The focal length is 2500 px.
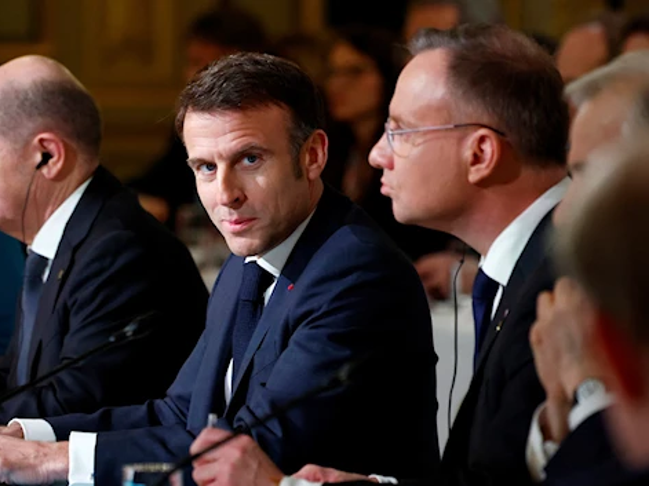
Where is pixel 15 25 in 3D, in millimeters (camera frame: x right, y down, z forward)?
(-1711, -1207, 13849)

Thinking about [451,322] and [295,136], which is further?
[451,322]

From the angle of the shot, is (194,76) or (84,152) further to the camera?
(84,152)

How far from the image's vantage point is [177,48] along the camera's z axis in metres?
14.4

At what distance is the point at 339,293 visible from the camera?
4.27 m

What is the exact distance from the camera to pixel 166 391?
17.8 ft

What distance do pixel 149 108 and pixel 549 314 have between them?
1124 centimetres

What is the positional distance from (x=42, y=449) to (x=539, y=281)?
3.42ft

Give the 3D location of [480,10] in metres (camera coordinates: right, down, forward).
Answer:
(0.77, -1.15, 12.41)

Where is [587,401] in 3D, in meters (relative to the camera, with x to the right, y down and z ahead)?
(0.32, 0.19, 3.06)

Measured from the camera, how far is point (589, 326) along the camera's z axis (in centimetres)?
226

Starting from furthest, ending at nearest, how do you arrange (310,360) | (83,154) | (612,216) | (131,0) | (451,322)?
(131,0), (451,322), (83,154), (310,360), (612,216)

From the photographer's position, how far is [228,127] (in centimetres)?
450

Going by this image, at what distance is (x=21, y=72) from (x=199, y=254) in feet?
14.8

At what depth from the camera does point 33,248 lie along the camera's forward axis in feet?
19.1

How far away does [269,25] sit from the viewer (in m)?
14.5

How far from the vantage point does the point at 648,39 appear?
10.1 m

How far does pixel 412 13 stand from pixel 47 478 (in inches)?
335

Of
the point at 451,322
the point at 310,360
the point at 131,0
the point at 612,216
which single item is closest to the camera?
the point at 612,216

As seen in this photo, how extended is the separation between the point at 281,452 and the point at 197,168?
0.76 metres

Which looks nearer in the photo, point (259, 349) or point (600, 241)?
point (600, 241)

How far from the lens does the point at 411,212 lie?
15.2ft

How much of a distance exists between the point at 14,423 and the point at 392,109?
3.05ft
